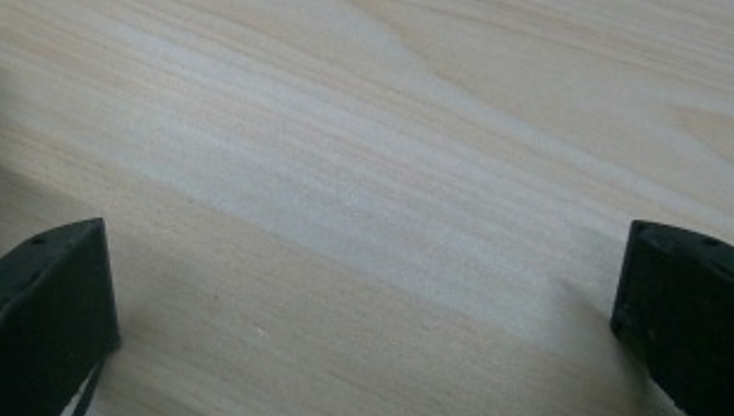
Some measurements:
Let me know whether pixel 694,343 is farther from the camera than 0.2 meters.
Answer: No.
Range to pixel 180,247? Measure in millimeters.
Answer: 102 millimeters.
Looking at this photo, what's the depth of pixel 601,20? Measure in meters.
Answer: 0.14 meters.
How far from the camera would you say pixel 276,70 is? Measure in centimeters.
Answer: 12 centimeters.
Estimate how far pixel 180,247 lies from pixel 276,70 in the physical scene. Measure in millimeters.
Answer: 49 millimeters.
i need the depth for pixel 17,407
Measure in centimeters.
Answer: 6 centimeters.
